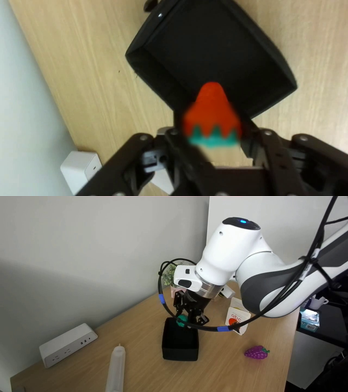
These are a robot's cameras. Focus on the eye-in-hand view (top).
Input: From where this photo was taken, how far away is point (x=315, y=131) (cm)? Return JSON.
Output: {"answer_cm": 28.6}
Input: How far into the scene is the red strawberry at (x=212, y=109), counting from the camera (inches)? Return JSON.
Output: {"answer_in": 5.8}
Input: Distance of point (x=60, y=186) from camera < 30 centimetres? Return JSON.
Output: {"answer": false}
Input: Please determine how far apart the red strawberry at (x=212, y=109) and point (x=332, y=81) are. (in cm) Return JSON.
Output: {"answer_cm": 20.4}
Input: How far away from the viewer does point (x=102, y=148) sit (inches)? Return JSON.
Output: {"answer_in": 19.3}
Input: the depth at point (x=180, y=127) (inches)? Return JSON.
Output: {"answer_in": 5.3}
